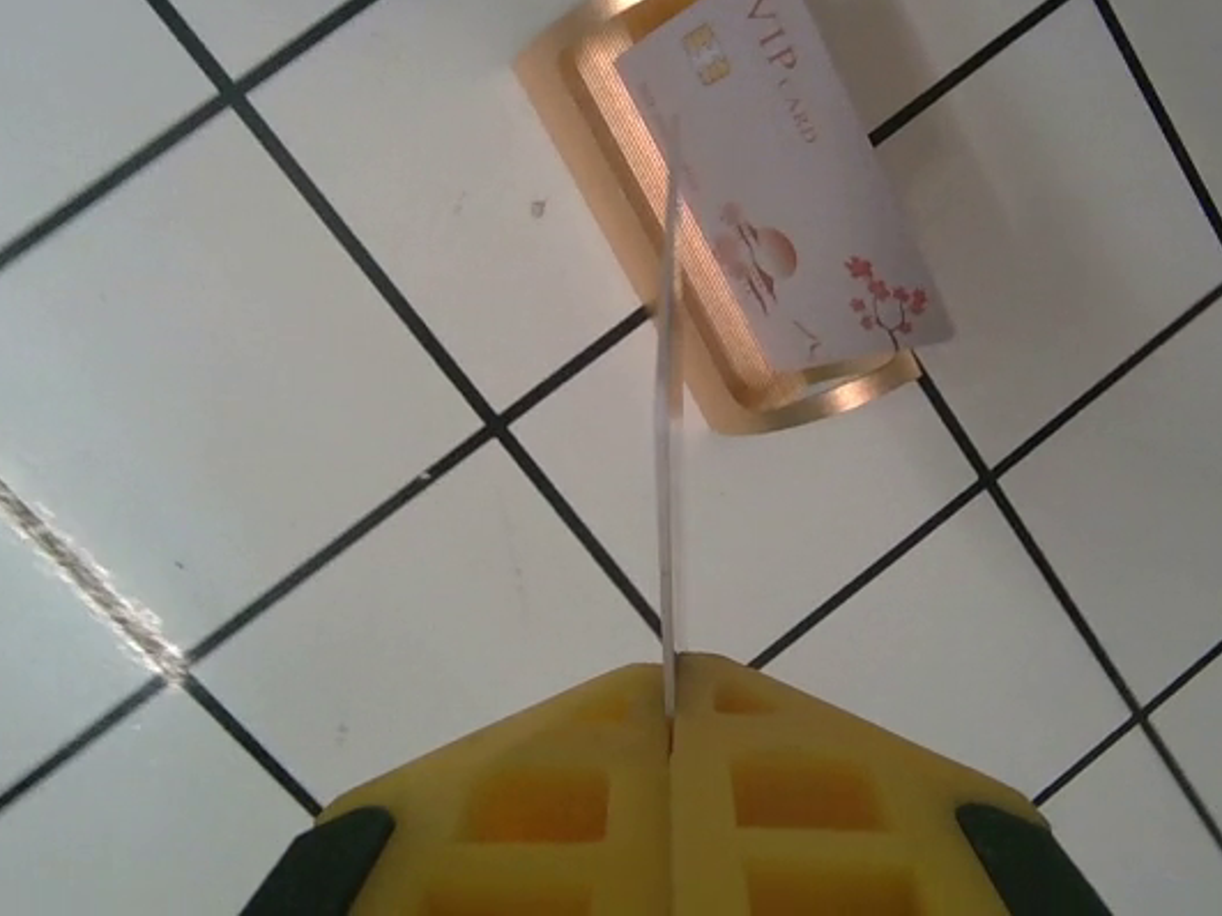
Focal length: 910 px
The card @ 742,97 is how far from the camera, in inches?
7.6 in
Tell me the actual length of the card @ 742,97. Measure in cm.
8.6 cm
